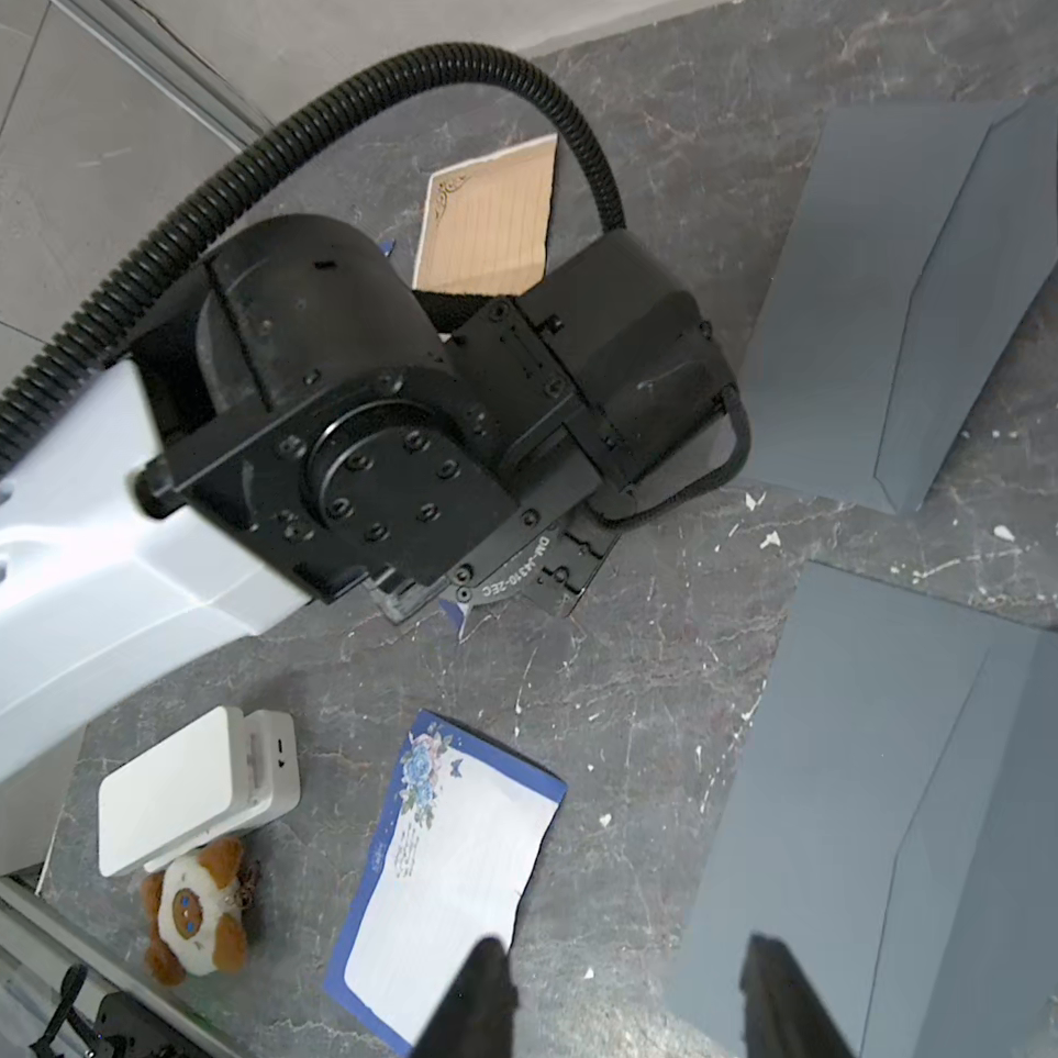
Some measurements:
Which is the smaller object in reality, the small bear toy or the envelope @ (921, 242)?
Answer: the small bear toy
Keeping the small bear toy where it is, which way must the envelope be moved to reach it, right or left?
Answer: left
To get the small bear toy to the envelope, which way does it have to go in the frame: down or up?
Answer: up
